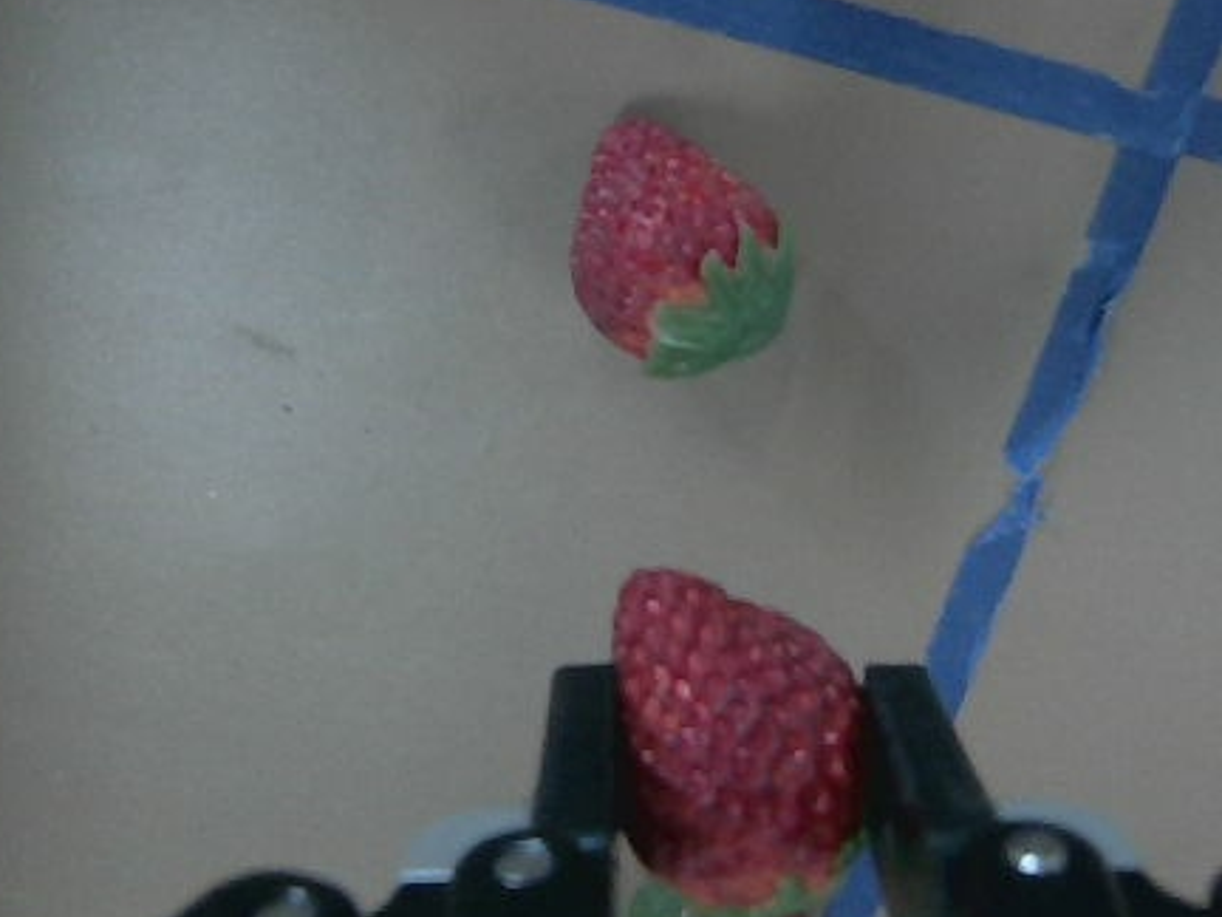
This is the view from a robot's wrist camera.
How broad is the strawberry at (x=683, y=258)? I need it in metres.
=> 0.035 m
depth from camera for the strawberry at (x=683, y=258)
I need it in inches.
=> 7.1 in
